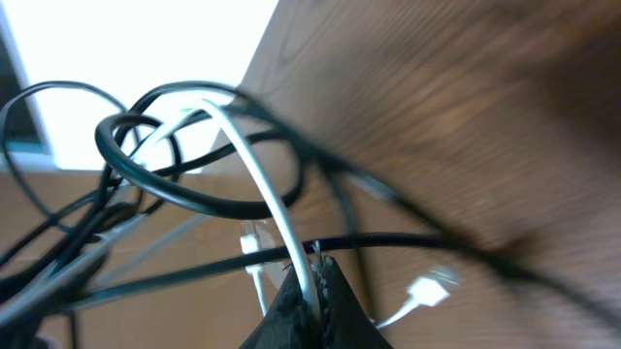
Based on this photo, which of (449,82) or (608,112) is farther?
(449,82)

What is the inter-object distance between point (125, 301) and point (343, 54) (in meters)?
0.77

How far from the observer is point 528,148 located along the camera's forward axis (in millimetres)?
177

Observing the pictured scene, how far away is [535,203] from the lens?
6.80 inches

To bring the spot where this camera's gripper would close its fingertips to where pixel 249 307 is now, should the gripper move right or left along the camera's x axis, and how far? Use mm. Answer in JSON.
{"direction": "left", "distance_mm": 99}

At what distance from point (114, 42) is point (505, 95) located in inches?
22.05

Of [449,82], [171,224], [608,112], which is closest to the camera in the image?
[608,112]

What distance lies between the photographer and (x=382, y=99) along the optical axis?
0.28 meters

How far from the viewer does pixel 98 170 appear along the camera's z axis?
854 millimetres

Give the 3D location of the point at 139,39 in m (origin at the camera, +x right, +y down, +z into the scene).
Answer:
(-0.274, -0.218, 0.509)

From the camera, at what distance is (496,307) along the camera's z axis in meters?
0.19

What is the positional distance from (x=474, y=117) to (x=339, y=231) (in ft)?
0.57

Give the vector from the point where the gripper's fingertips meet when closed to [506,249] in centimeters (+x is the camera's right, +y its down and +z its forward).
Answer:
(11.8, 1.0, 8.9)

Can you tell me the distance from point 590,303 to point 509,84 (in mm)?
122

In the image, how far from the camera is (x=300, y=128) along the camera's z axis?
1.357 ft

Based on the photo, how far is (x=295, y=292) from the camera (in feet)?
0.25

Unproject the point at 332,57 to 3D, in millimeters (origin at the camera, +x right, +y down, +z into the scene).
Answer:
(28, -130, 354)

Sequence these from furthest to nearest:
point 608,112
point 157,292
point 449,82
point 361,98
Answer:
point 157,292 → point 361,98 → point 449,82 → point 608,112

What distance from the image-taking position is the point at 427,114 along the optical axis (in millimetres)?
238

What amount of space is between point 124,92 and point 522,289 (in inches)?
26.94

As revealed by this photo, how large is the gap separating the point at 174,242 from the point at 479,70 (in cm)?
86.4

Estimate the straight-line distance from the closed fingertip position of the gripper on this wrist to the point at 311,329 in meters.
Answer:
0.03

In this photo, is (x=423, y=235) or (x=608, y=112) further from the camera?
(x=423, y=235)

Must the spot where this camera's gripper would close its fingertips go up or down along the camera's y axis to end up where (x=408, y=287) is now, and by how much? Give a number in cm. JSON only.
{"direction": "down", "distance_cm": 5.5}

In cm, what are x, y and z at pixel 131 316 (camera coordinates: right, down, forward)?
(-42.1, 34.4, 74.6)

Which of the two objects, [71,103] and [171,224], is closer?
[71,103]

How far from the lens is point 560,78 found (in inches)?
6.50
